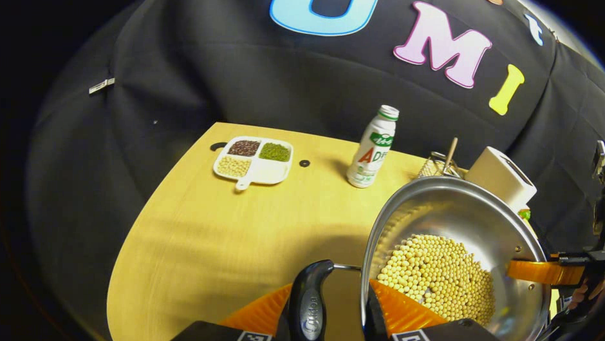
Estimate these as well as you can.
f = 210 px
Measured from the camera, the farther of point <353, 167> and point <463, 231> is point <353, 167>.
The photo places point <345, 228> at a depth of 35 centimetres.
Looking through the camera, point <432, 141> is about 66 centimetres away.
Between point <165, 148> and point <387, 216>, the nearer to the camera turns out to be point <387, 216>.
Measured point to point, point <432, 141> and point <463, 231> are 57 centimetres apart.
